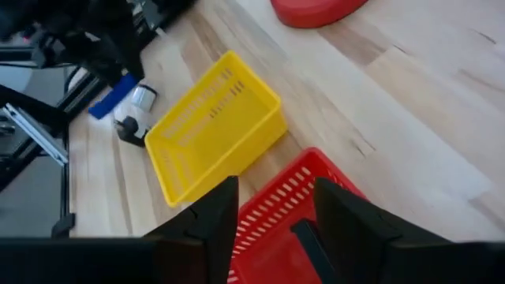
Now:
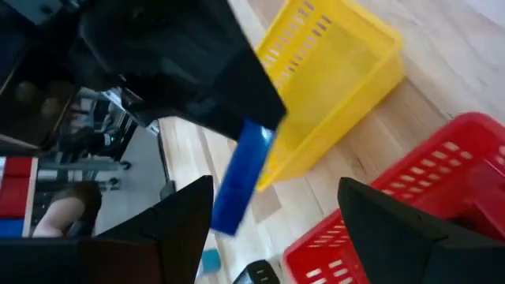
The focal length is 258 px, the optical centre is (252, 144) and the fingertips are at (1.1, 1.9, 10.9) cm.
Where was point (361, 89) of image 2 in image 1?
[257, 130]
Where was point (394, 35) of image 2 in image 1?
[278, 98]
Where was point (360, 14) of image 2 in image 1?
[260, 83]
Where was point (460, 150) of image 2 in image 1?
[311, 175]
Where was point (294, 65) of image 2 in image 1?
[214, 113]
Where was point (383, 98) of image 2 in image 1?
[273, 143]
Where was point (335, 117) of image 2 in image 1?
[237, 150]
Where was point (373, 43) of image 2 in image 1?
[268, 103]
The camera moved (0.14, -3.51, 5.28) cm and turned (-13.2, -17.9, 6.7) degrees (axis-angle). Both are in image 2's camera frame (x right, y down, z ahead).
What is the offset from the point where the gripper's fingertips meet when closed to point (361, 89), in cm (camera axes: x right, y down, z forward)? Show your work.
In image 1: (257, 130)
Lens distortion: small
Without the rotation = (257, 130) rotated by (13.2, 17.9, -6.7) degrees = (337, 60)
Shift in y = 60 - 89 = -29 px
Pixels from centre = 60 - 144 = -84 px
Depth = (focal length × move down - pixels from centre × move ahead) / shift = (258 × (-3.51) - (-84) × 5.28) / (-29) = (-905.58 - (-443.52)) / (-29) = -462.06 / (-29) = 15.9 cm
Right of the camera = (x - centre x) × depth / focal length = (361 - 252) × 15.9 / 258 = 6.7 cm
Down from the camera = (y - centre y) × depth / focal length = (89 - 144) × 15.9 / 258 = -3.4 cm
Offset = (right, down, depth) - fingertips = (6.7, -3.4, 15.9) - (1.1, 1.9, 10.9) = (5.6, -5.3, 5.0) cm
Would the fingertips close on that exact spot? no
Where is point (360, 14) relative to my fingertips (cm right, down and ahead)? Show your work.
In image 1: (260, 83)
Lens distortion: small, but there's too little parallax to triangulate reliably
Estimated depth ≈ 16.6 cm
Right of the camera ≈ 7.1 cm
Down from the camera ≈ -8.4 cm
Offset = (right, down, depth) - fingertips = (7.1, -8.4, 16.6) - (1.1, 1.9, 10.9) = (6.0, -10.3, 5.7) cm
Would the fingertips close on that exact spot? no
